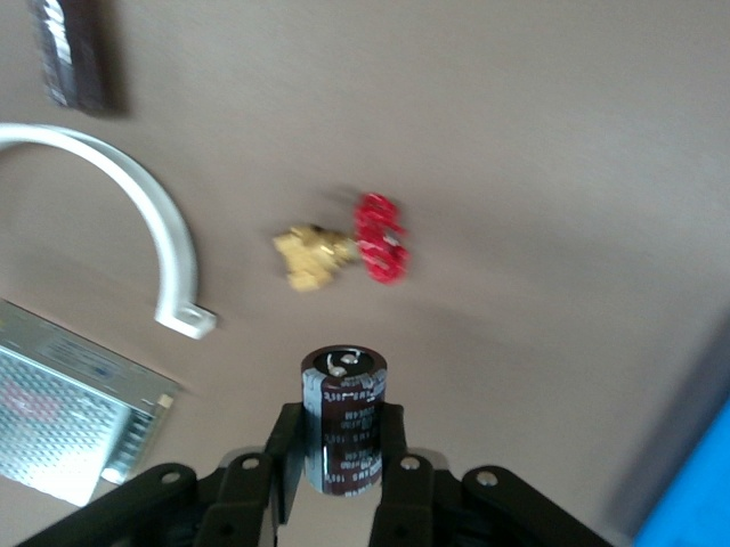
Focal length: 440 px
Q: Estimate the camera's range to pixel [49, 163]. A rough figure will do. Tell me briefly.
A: 0.27 m or so.
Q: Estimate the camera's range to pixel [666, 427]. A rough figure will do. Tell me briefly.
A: 0.32 m or so.
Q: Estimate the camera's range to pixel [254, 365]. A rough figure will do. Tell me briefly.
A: 0.31 m or so.
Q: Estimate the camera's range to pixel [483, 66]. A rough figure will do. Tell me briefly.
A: 0.25 m or so.
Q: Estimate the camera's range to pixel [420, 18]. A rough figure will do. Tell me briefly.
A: 0.24 m or so.
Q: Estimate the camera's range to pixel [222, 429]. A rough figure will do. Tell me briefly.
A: 0.33 m or so.
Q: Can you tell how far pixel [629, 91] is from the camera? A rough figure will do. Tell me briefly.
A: Maybe 0.25 m.
